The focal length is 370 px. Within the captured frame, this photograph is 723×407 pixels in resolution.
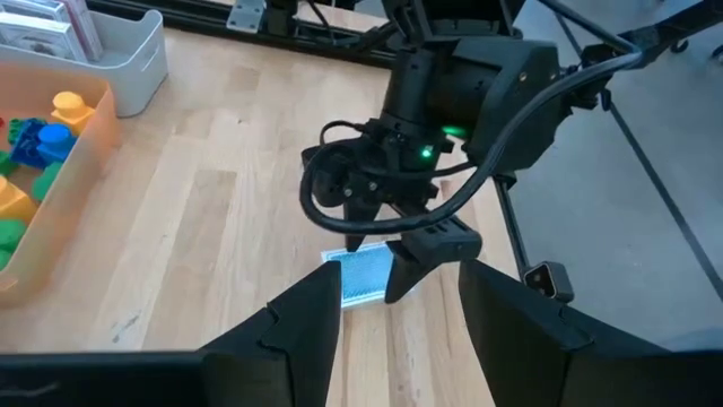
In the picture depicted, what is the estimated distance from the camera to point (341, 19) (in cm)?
71.7

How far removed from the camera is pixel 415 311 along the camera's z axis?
41.2 centimetres

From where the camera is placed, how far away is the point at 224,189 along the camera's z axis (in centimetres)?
44.5

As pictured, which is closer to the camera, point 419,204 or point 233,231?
point 419,204

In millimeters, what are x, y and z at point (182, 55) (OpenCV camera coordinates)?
(-282, -235, 563)

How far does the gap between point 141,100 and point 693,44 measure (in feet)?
16.000

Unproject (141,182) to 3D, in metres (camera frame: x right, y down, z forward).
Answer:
(-0.260, -0.029, 0.425)

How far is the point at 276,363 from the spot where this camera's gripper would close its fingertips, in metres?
0.060

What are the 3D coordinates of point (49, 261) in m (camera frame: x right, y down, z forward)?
(-0.298, 0.051, 0.342)

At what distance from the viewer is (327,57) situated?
64.2 cm

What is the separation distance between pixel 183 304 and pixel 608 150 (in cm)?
251.0

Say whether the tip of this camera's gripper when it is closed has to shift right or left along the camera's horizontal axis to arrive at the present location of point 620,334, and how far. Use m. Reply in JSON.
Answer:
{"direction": "right", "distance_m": 0.034}

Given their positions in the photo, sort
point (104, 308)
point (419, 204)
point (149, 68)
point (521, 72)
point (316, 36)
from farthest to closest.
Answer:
point (316, 36), point (149, 68), point (104, 308), point (419, 204), point (521, 72)

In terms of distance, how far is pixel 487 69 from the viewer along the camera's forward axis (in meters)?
0.214

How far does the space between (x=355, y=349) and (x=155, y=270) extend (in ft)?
0.721

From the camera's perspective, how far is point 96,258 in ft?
1.201

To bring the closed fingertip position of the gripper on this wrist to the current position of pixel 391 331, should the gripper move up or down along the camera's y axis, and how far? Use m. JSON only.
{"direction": "down", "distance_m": 0.114}

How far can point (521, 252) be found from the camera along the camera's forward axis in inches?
19.48

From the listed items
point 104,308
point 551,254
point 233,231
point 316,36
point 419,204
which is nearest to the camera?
point 419,204

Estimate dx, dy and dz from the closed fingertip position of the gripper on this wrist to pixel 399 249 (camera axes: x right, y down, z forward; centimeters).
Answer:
(1.6, 1.1, 16.0)

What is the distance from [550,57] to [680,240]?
2291 mm

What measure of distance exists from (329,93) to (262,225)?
0.884 ft

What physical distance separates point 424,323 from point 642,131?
108.61 inches

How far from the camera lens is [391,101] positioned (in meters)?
0.279

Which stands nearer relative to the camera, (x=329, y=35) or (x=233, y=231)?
(x=233, y=231)

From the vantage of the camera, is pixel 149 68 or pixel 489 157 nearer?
pixel 489 157

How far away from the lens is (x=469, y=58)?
222mm
